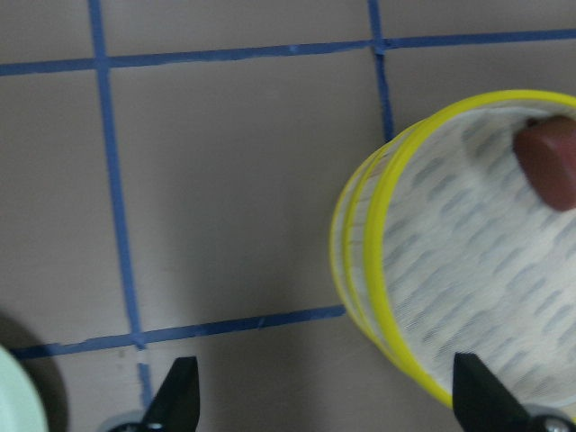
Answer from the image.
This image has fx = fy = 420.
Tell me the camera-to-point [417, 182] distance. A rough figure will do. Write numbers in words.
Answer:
fourteen inches
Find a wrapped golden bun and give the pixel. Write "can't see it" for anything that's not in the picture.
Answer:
can't see it
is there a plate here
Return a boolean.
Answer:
true
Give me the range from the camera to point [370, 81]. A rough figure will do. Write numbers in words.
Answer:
fifteen inches
